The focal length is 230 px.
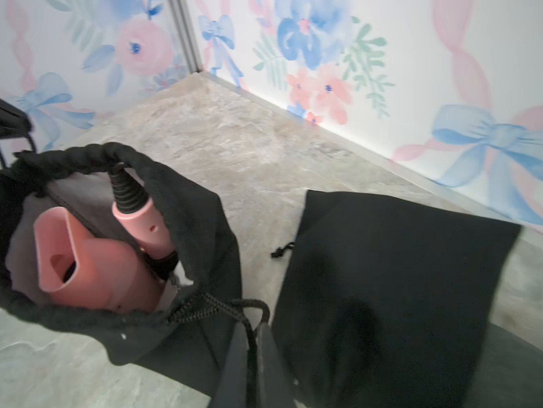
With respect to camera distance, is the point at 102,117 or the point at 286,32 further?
the point at 102,117

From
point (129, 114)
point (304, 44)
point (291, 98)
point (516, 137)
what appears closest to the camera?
point (516, 137)

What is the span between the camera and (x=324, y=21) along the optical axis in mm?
339

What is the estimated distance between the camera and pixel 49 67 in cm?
46.6

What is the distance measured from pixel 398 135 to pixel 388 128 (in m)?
0.017

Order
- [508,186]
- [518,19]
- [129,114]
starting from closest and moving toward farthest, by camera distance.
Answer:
[518,19]
[508,186]
[129,114]

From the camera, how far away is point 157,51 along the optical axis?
0.591m

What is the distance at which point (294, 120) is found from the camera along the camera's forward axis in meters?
0.475

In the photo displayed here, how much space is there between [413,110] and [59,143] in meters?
0.744

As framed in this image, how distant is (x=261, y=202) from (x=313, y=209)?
0.081m

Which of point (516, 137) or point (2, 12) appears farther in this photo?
point (2, 12)

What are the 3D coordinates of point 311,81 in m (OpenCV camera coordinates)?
(0.067, -0.198, 0.406)

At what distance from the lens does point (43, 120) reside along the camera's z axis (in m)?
0.498

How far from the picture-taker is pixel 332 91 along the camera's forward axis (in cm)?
38.7

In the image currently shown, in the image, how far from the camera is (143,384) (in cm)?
22.1

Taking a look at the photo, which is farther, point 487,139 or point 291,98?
point 291,98

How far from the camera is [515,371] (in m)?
0.180

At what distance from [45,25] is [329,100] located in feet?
1.909

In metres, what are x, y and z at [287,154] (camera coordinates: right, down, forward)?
(0.026, -0.082, 0.413)

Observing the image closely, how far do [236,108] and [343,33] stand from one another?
0.845ft

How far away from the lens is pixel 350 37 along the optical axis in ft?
1.072

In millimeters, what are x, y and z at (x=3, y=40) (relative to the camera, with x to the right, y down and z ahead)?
(-515, -293, 405)

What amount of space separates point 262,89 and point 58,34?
0.440 meters
